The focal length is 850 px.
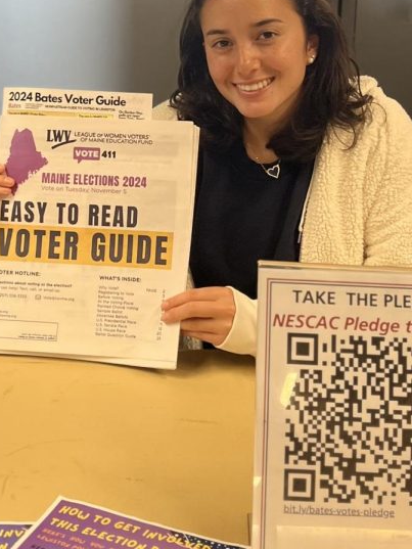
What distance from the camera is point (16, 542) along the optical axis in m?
0.86

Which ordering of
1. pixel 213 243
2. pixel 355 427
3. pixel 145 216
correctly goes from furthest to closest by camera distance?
pixel 213 243, pixel 145 216, pixel 355 427

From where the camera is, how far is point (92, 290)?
1288 mm

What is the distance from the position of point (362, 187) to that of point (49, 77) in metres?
1.62

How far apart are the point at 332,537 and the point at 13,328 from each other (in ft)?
2.14

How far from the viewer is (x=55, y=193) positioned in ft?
4.22

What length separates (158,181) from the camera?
1.28m

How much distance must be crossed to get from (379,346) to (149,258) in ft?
1.69

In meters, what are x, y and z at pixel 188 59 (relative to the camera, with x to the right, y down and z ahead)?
(-0.04, -0.44, 1.73)

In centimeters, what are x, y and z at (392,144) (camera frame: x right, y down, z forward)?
(36, -25, 162)

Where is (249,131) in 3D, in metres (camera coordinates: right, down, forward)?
(0.09, -0.29, 1.73)

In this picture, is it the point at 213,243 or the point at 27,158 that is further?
the point at 213,243

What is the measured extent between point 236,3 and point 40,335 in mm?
728

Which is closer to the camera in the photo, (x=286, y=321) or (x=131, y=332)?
(x=286, y=321)

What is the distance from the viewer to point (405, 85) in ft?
9.08

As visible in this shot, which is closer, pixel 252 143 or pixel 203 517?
pixel 203 517

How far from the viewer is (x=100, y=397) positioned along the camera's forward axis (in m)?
1.20

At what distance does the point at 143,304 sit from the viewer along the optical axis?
1.28 m

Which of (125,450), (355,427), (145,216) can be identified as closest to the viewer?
(355,427)

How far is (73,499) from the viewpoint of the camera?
94cm

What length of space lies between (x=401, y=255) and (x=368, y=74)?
142cm

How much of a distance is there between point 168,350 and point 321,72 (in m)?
0.70

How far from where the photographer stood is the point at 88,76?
2905 mm
